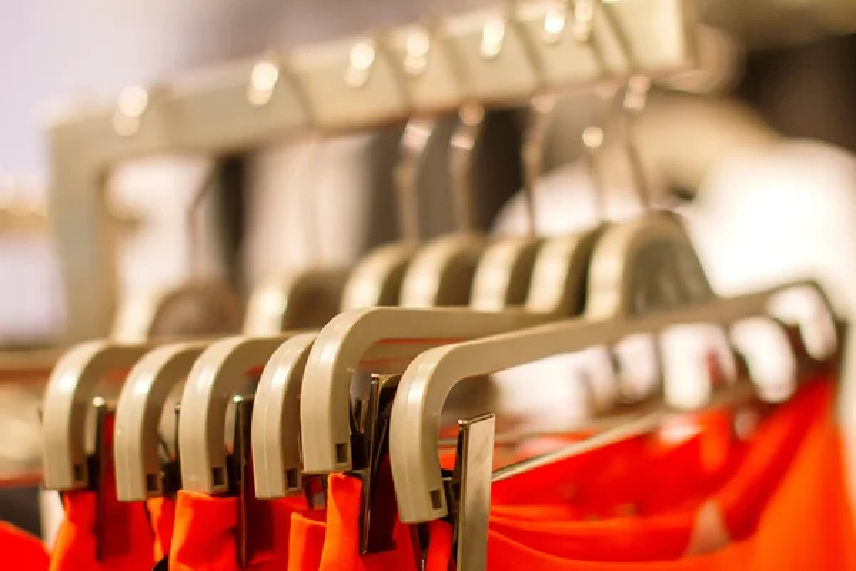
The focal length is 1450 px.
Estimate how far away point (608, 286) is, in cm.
86.2
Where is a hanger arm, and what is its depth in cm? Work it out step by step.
Position in the image: (510, 354)
Edge pixels: (390, 443), (812, 283)
Apparent size = √((812 − 390)² + (443 − 283)²) = 451 px
Real size ≈ 21.0 cm
Depth = focal length × real size / apparent size = 1450 × 21.0 / 451 = 67.5 cm
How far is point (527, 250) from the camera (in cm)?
91.4
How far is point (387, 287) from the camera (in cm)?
92.6
